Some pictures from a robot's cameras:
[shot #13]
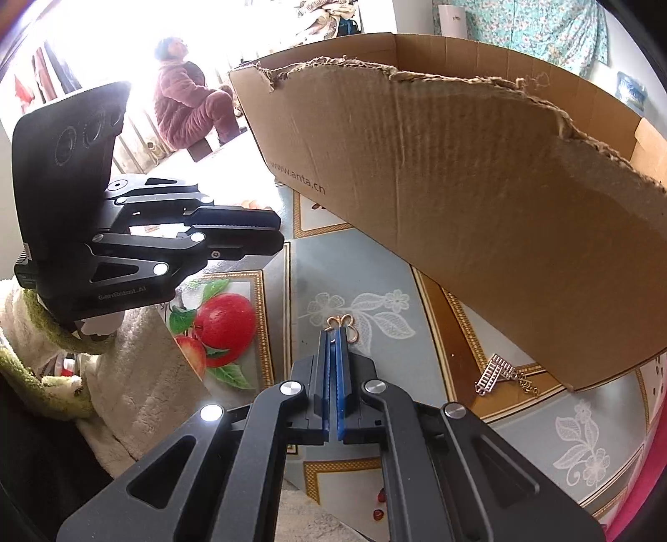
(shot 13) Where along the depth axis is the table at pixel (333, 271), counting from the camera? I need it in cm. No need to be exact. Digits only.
16
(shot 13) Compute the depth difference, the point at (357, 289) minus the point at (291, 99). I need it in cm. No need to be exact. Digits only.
4
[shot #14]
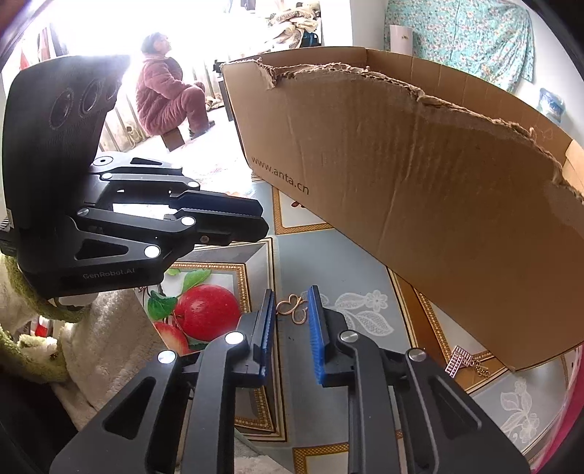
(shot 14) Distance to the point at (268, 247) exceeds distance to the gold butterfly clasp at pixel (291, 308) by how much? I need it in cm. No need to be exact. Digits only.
3
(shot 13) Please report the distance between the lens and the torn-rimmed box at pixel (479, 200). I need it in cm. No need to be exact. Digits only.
7
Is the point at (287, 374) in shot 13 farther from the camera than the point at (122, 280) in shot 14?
Yes.
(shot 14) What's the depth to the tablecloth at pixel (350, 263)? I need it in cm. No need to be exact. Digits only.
14
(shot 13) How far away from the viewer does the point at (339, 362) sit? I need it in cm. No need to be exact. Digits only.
9
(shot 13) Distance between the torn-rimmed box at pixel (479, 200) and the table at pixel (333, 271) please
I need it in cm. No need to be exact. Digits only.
10
